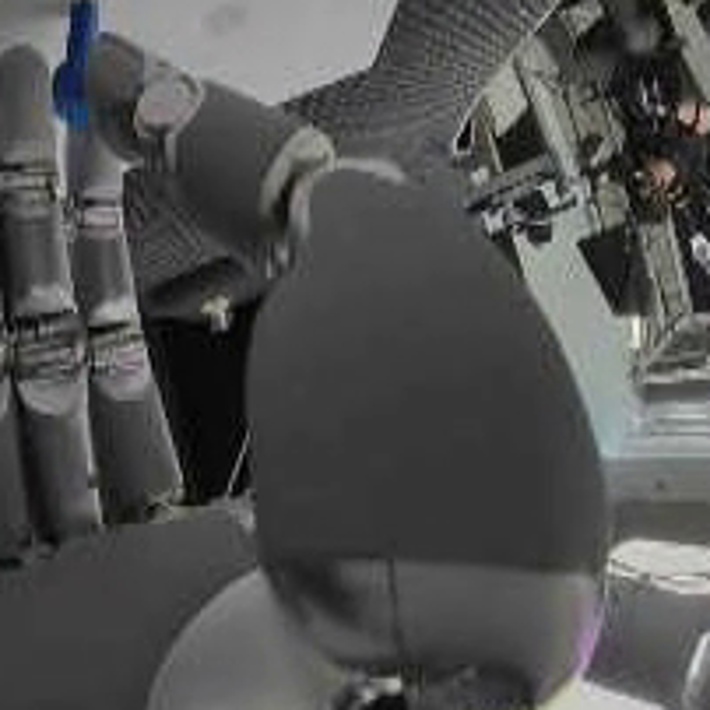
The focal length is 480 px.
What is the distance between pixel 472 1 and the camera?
229 millimetres

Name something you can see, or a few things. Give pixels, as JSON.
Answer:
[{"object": "small blue peg", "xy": [75, 54]}]

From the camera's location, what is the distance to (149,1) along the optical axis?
0.109 meters

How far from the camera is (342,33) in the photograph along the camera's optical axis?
192 mm

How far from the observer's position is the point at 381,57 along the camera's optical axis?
248mm

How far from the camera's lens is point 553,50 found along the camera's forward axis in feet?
6.432

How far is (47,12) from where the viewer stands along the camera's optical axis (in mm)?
91

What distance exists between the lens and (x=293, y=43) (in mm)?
178

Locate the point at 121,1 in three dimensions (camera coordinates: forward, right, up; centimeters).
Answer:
(10.2, -6.1, 7.8)

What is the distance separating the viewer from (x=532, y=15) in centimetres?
28.5
